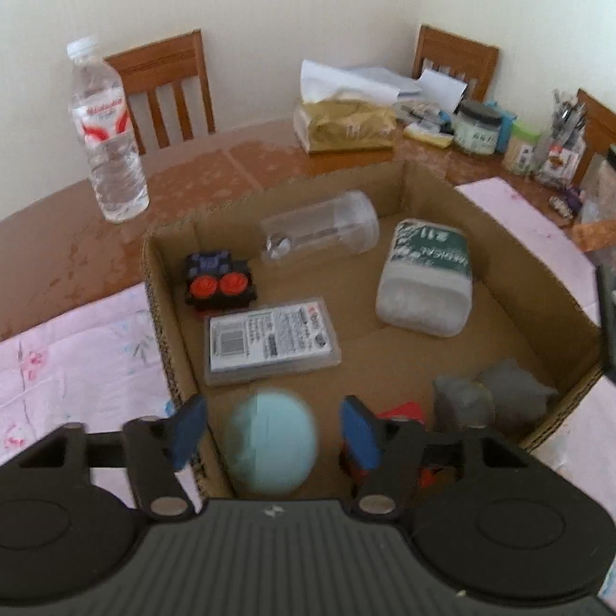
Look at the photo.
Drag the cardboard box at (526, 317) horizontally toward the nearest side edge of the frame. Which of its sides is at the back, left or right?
Left

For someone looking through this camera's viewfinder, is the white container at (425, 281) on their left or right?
Right

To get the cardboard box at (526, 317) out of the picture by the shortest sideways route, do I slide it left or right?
Right

